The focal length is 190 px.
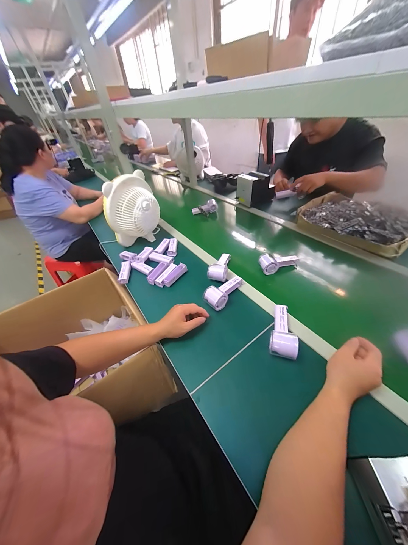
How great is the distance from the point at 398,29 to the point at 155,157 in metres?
2.335

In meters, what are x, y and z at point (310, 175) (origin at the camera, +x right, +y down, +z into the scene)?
(0.524, -0.480, 0.924)

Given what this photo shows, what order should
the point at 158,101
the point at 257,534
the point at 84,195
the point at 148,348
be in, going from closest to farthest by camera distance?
the point at 257,534 → the point at 148,348 → the point at 158,101 → the point at 84,195

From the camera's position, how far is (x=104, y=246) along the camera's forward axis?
938 mm

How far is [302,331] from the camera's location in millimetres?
502

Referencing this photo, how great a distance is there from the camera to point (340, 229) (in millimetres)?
718

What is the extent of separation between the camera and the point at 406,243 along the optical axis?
0.632 metres

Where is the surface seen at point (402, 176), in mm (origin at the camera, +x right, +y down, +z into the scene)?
(1170, -561, 1102)

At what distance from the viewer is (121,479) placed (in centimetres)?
39.2

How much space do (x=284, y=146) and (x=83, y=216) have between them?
1.699 metres

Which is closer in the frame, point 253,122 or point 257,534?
point 257,534

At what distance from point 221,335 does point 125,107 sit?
3.247ft

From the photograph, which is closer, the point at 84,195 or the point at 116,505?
the point at 116,505

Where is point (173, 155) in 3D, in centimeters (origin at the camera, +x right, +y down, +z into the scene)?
(-34.1, -132.3, 212.6)

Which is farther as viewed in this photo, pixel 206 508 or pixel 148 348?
pixel 148 348

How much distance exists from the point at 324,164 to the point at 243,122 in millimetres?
1298

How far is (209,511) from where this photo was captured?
33.2 centimetres

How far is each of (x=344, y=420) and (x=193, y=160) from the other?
143.9cm

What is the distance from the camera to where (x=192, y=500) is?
1.154 feet

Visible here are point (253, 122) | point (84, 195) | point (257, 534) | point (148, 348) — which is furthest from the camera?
point (253, 122)

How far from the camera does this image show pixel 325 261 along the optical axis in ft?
6.837

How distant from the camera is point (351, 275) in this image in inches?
77.39

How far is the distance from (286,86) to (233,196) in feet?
3.141
